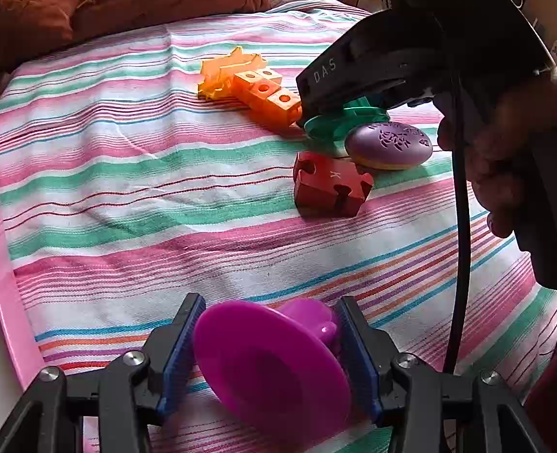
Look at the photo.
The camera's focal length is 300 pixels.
Does the spot at 33,182 or the spot at 374,447 sit farther from the camera?
spot at 33,182

From this vantage point, how far off is the spot at 464,302? I need it in centimetres.
9.2

Check which of the spot at 79,299 and the spot at 50,117 is farther from the camera.
spot at 50,117

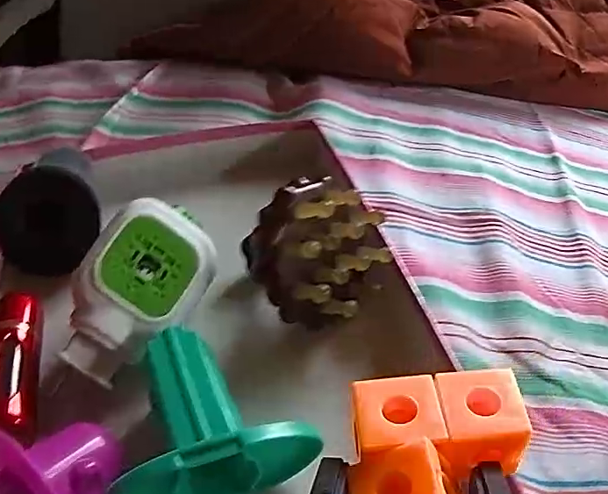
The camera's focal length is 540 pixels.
Does the spot at 528,168 or the spot at 196,360 sit farther from the camera?
spot at 528,168

From this vantage point, how far off is the spot at 447,441? I need it in centimetres.
10.1

Check which of the spot at 157,177 and the spot at 350,484 is farther from the camera.
spot at 157,177

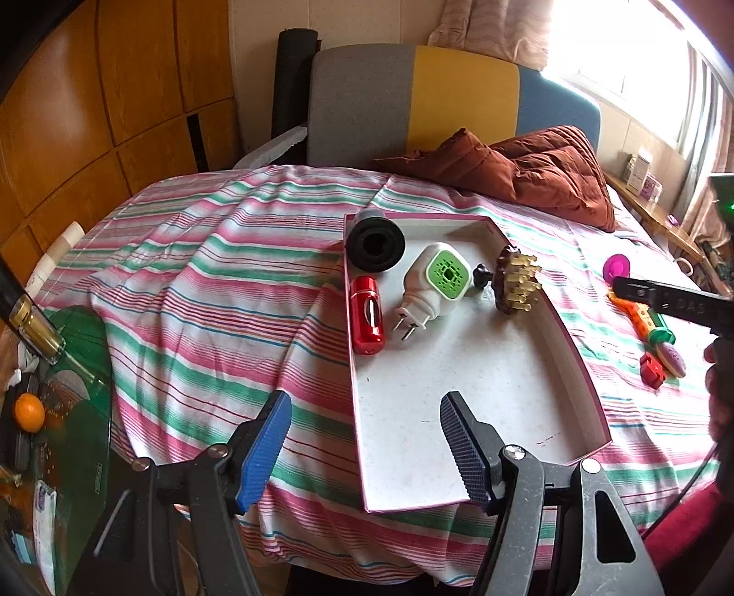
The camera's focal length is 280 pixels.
Does the spot at 398,159 or the spot at 522,406 sit farther from the camera?
spot at 398,159

From this vantage point, how far off is the spot at 201,313? I need it in centimetres.
25.9

Check which of the spot at 265,550 and the spot at 233,414 is farther from the camera.
spot at 233,414

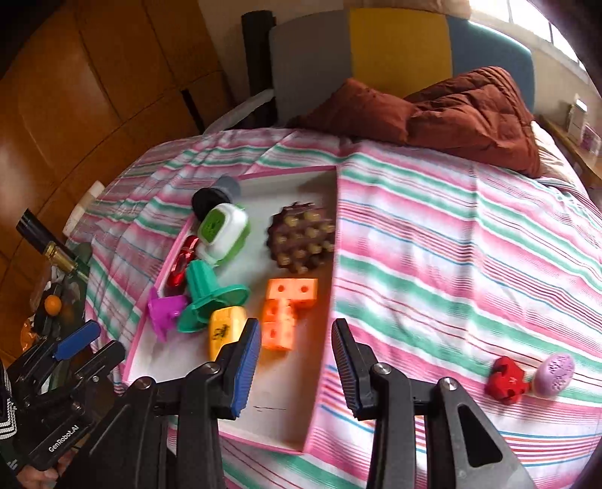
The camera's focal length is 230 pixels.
Does the spot at 461,244 or the spot at 299,375 sit farther from the camera?
spot at 461,244

From this vantage point, how far off is the spot at 161,151? I need it in centimetres.
63.2

Check which of the spot at 160,141 and the spot at 294,400 is farther from the camera.
spot at 160,141

